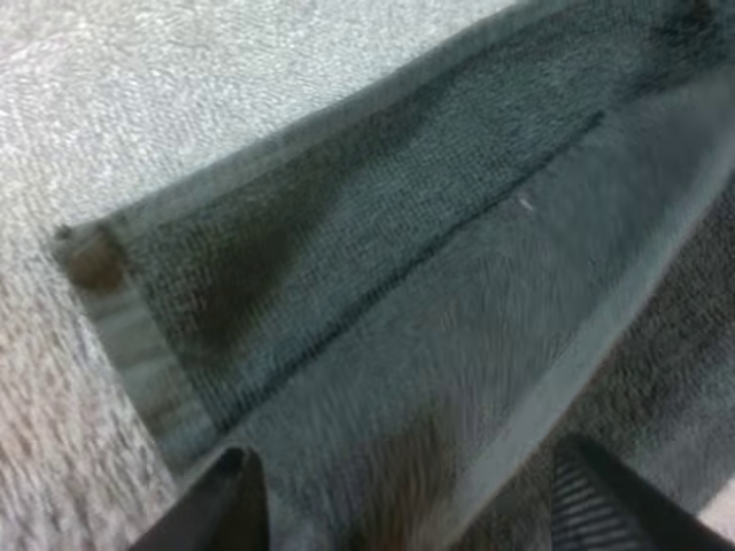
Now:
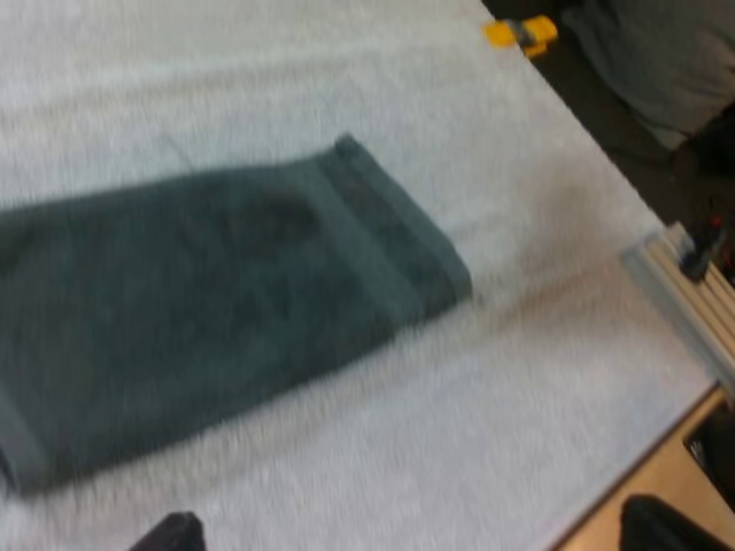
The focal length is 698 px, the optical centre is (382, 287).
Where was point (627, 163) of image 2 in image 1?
out of view
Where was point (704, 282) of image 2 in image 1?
out of view
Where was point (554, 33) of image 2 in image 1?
out of view
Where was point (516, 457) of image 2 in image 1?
out of view
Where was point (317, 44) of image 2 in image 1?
out of view
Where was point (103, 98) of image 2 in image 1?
out of view
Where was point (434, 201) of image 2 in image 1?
out of view
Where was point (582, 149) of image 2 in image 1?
out of view
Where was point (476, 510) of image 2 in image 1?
out of view
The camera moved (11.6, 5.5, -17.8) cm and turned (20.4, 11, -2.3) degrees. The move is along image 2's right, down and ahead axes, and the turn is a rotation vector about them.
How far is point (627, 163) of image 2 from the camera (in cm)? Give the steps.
Same point in image 1: out of view, so can't triangulate
Depth by eye ≈ 102.9 cm
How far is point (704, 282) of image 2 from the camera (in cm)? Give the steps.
Same point in image 1: out of view, so can't triangulate
Depth by eye ≈ 56.1 cm
